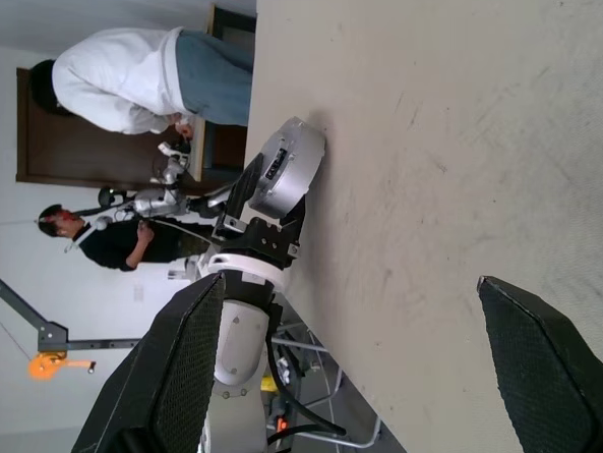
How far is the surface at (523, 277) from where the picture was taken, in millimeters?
The camera is 169 mm from the surface at (523, 277).
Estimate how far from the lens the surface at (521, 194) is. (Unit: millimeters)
Its depth is about 172 mm.
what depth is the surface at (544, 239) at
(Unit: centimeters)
16.0 cm or so.
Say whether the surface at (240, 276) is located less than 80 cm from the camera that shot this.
yes
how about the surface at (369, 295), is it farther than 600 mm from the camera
no
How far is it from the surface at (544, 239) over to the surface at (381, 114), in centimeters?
Straight line: 15.6 cm.
